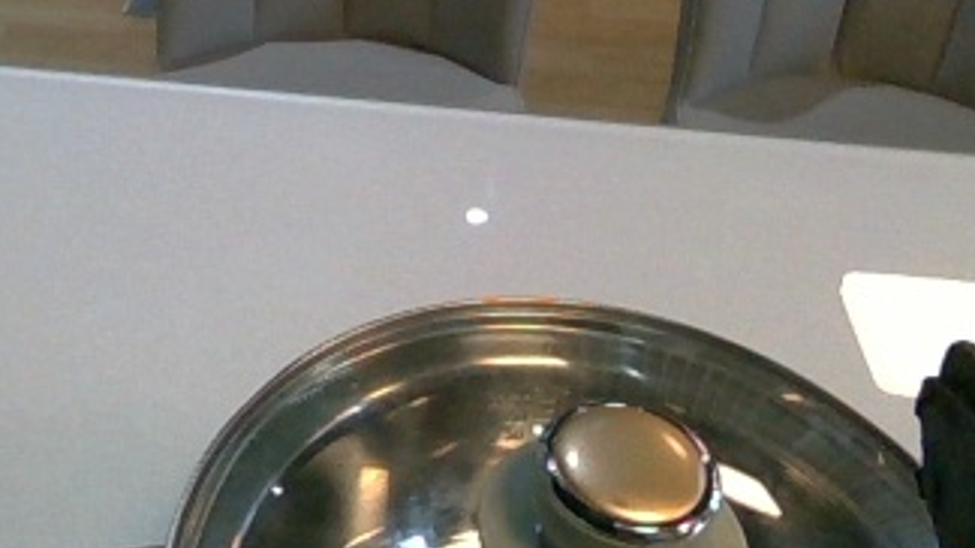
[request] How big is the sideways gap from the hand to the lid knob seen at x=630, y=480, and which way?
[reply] 7.0 centimeters to the right
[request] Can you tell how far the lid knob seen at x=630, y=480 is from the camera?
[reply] About 29.5 centimeters
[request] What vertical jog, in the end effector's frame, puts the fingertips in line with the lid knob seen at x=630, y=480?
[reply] 15.5 centimeters down
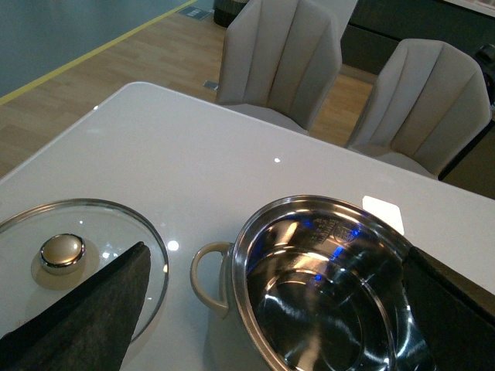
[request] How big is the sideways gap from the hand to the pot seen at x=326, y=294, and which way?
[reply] 9.4 centimeters to the right
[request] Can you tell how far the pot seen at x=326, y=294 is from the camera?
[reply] About 39.9 centimeters
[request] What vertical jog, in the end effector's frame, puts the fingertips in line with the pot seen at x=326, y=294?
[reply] 24.8 centimeters down
